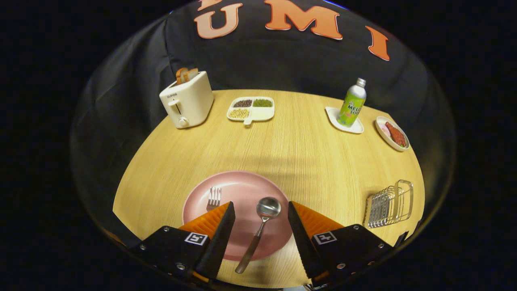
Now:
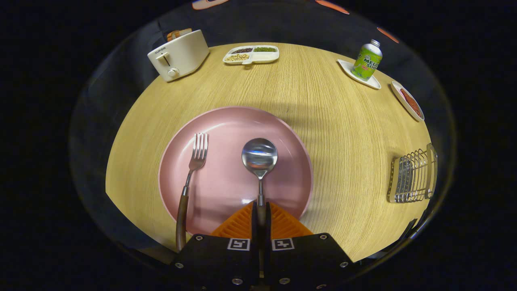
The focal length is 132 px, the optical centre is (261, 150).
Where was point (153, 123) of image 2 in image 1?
[169, 169]
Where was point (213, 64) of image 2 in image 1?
[218, 116]
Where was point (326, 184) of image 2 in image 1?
hidden
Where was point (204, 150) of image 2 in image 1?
[218, 200]
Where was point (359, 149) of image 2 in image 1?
[335, 195]
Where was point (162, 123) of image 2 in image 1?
[178, 171]
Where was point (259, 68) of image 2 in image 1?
[257, 126]
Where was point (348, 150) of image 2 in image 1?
[325, 197]
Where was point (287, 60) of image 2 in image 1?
[281, 115]
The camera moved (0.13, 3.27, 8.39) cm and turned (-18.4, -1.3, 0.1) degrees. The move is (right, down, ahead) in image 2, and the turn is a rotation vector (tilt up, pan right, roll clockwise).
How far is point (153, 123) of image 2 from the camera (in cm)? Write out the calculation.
In image 1: (169, 169)
Lens distortion: too large to triangulate
Estimated depth ≈ 22.5 cm
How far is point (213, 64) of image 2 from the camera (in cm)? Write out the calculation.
In image 1: (218, 116)
Lens distortion: too large to triangulate
Estimated depth ≈ 30.3 cm
